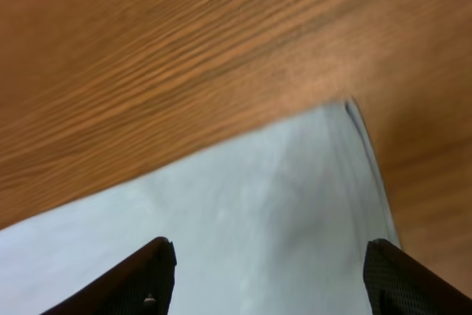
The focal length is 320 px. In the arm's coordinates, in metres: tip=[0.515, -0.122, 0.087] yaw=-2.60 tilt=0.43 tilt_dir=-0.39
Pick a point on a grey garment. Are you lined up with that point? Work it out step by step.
Grey garment: at (266, 206)
Spot straight below the gripper: (309, 189)
Gap right in the image ≈ -0.025 m
Gap up in the image ≈ -0.012 m
Image right, in the arm's axes = (cos(yaw), sin(yaw)) = (cos(-2.60), sin(-2.60)) = (-0.857, -0.516)
Image up, in the arm's axes = (-sin(yaw), cos(yaw)) = (0.516, -0.857)
Move = gap right × image right + gap up × image up = -0.025 × (-0.857, -0.516) + (-0.012) × (0.516, -0.857) = (0.015, 0.023) m
Target = tip + move = (0.515, -0.122) + (0.015, 0.023) = (0.530, -0.099) m
Distance to move = √(0.015² + 0.023²) = 0.027 m
Lined up (within 0.02 m)? 0.027 ≥ 0.02, so no
